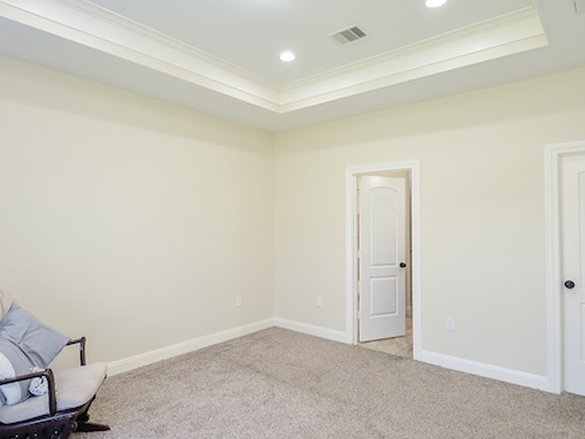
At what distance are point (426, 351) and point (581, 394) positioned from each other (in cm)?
130

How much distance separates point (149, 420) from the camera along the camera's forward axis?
2.73 m

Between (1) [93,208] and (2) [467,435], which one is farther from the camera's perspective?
(1) [93,208]

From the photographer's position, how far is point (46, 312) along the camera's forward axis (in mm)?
3167

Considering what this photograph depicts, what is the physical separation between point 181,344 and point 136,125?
7.87 feet

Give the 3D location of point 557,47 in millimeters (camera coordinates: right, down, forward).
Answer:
(1978, -1280, 3018)

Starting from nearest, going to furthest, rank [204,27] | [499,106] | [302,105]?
[204,27]
[499,106]
[302,105]

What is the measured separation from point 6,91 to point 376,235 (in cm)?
405

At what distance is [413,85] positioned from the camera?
374cm

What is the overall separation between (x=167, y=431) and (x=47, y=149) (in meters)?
2.50

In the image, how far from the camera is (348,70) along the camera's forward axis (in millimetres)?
3984

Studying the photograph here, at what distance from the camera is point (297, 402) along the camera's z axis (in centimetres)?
309

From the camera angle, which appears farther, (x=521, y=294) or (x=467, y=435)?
(x=521, y=294)

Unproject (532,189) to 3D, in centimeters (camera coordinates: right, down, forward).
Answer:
(213, -26, 353)

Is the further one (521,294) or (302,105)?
(302,105)

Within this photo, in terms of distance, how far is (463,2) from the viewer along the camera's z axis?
2.86 m

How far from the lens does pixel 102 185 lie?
3590 millimetres

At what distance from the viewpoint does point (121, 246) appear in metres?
3.72

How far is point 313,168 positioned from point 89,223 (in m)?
2.79

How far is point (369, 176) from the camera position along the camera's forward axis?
4876 mm

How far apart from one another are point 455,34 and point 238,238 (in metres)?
3.16

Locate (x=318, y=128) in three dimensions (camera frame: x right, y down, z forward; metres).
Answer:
(0.33, -1.18, 5.07)

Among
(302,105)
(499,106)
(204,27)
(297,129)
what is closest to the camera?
(204,27)
